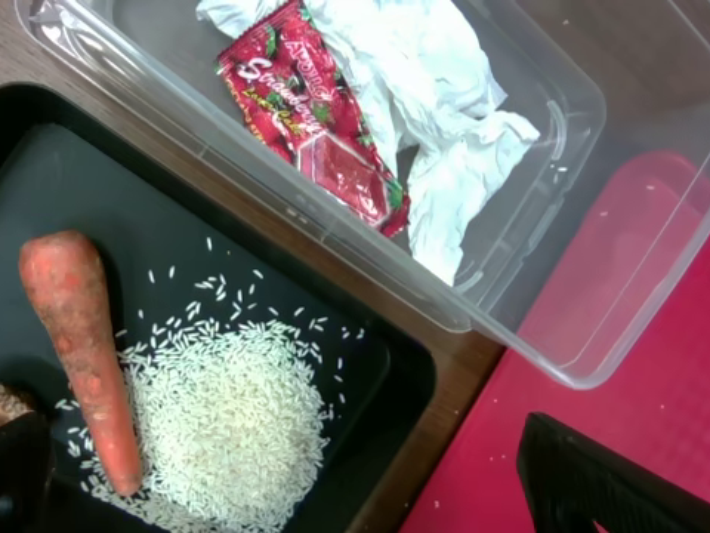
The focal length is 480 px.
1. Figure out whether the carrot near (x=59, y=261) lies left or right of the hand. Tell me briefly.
From what I can see, left.
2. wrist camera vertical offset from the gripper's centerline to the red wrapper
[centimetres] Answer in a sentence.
Nudge it 5.3 cm up.
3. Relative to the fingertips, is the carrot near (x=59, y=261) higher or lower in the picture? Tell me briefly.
In the picture, the carrot near (x=59, y=261) appears higher than the fingertips.
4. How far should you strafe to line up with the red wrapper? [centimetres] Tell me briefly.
Approximately 0.4 cm to the left.
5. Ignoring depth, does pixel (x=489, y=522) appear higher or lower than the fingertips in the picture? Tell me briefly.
In the picture, pixel (x=489, y=522) appears lower than the fingertips.
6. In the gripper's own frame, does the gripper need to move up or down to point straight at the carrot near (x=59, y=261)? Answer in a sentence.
Shift down.
